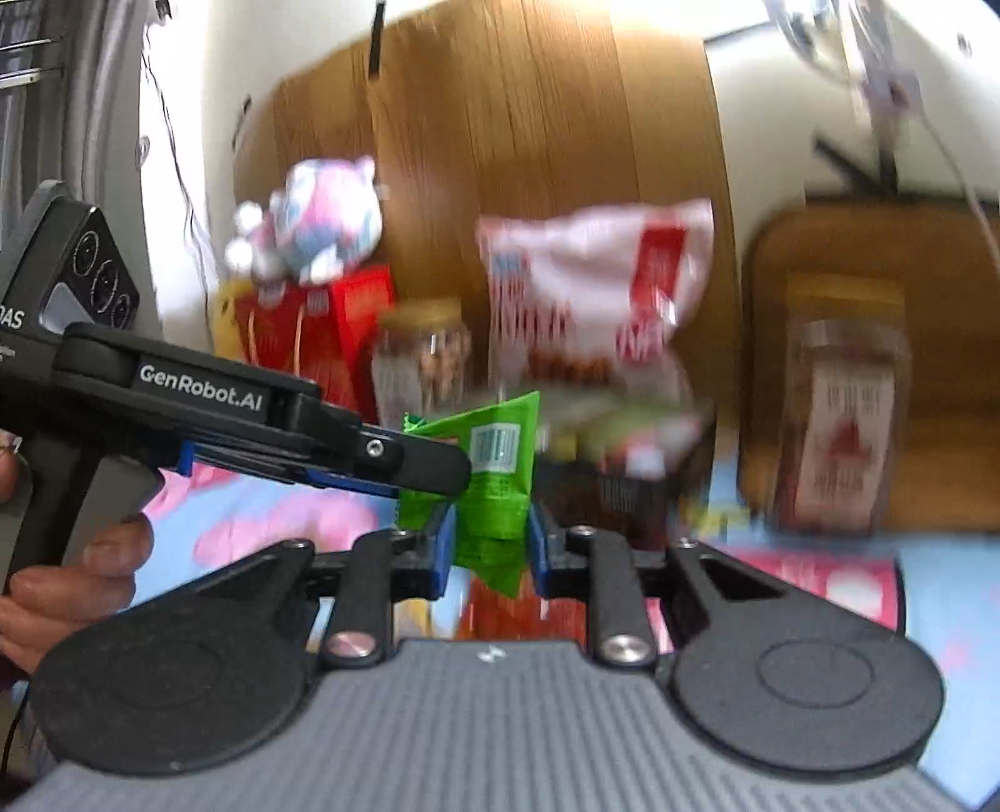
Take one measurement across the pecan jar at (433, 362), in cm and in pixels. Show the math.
Real size: about 10.0 cm
Opposite edges: (372, 365), (469, 361)
Size in pixels = sqrt((469 - 372)^2 + (365 - 361)^2) = 97 px
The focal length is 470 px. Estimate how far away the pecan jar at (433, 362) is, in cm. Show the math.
Distance = focal length * real size / size in pixels = 470 * 10.0 / 97 = 48.5 cm
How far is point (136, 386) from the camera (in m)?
0.095
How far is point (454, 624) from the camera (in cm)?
24.6
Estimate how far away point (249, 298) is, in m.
0.530
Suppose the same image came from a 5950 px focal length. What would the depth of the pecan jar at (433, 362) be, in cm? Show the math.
Distance = focal length * real size / size in pixels = 5950 * 10.0 / 97 = 613.4 cm
